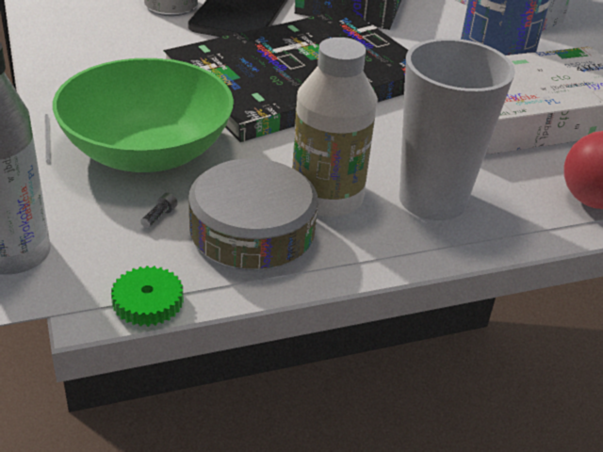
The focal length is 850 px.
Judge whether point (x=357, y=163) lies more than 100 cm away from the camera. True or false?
false
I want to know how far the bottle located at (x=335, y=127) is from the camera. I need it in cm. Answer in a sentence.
The depth of the bottle located at (x=335, y=127) is 55.0 cm.
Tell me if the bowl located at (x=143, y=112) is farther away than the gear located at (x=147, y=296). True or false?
true
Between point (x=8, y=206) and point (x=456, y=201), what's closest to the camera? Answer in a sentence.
Of point (x=456, y=201) and point (x=8, y=206), the one nearer the lens is point (x=8, y=206).
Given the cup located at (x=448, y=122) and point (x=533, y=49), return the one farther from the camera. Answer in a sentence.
Seen from the camera, of the cup located at (x=448, y=122) and point (x=533, y=49) the further one is point (x=533, y=49).
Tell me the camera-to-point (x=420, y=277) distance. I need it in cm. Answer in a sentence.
From the lens, point (x=420, y=277) is about 55.5 cm away.
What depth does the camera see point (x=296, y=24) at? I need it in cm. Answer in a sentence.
The range from the camera to point (x=296, y=24) is 79.4 cm.
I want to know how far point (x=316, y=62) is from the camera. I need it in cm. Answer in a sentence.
Seen from the camera, point (x=316, y=62) lies at a depth of 73.8 cm.
